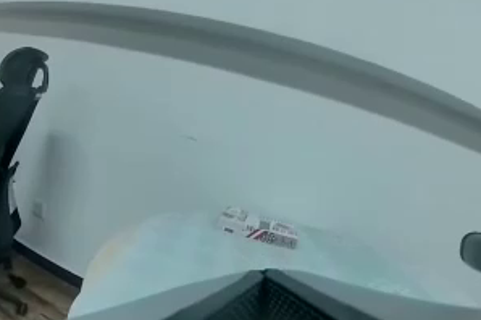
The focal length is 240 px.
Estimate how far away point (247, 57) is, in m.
1.069
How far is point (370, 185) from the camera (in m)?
1.046
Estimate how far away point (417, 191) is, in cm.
103.7
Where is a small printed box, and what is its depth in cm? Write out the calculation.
Position in the image: (239, 223)
Endpoints: (220, 216), (298, 239)
Apparent size = √((298 − 220)² + (239 − 216)²) = 81 px
Actual size ≈ 25.2 cm
Distance from the camera = focal length × actual size / apparent size = 240 × 25.2 / 81 = 74.7 cm
